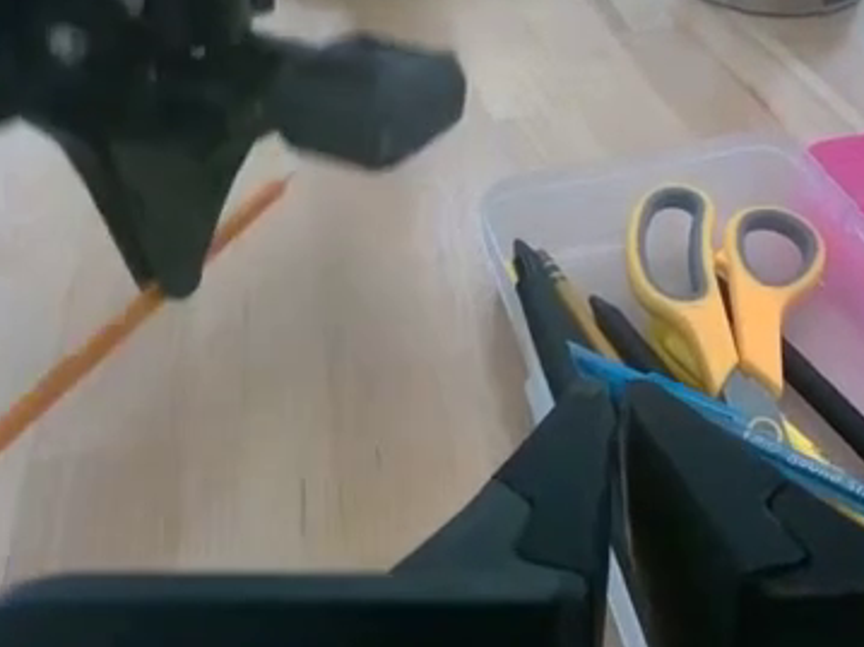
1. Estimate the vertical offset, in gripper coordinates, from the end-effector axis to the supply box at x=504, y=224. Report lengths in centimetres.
2.6 cm down
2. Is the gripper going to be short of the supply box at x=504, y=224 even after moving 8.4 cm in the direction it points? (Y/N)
Y
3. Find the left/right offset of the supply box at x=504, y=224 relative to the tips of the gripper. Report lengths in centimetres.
2.8 cm left
